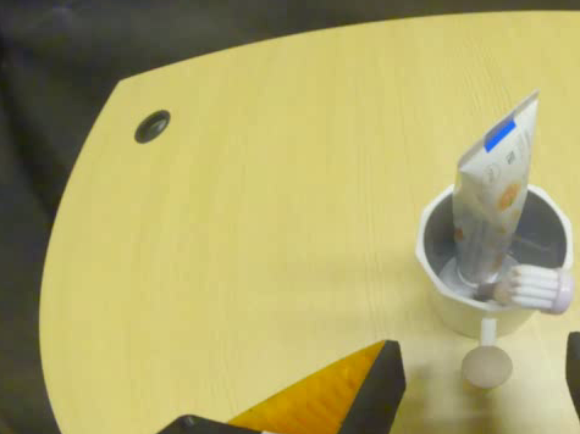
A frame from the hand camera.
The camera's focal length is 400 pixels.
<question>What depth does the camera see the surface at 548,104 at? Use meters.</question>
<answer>The camera is 0.354 meters from the surface at 548,104.</answer>
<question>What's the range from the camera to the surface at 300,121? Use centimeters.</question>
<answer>46.0 centimeters from the camera.</answer>
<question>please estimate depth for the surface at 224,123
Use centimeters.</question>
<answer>50.8 centimeters, roughly.</answer>
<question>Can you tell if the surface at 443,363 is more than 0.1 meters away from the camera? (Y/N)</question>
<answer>Y</answer>
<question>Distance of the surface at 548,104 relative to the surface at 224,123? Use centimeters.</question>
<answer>It comes to 41.1 centimeters.</answer>
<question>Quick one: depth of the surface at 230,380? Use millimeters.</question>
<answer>That's 327 millimeters.</answer>
